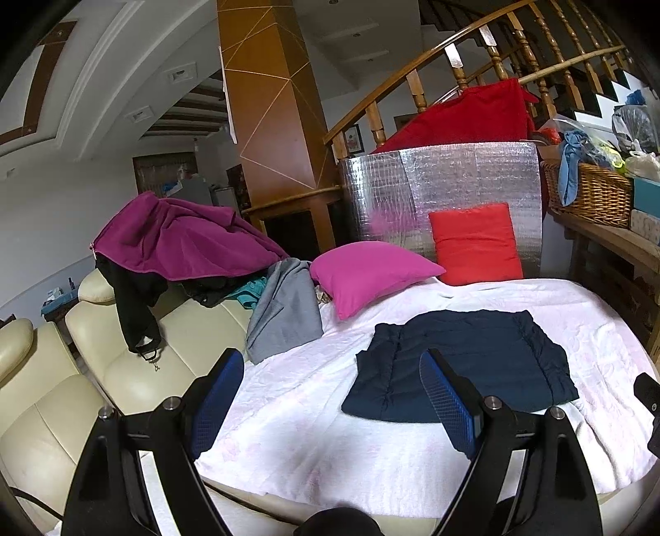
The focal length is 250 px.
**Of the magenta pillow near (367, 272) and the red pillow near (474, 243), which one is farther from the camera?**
red pillow

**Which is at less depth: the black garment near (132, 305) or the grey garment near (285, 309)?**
black garment

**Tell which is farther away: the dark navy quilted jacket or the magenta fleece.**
magenta fleece

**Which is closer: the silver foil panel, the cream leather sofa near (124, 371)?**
cream leather sofa

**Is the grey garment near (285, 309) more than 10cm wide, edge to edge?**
yep

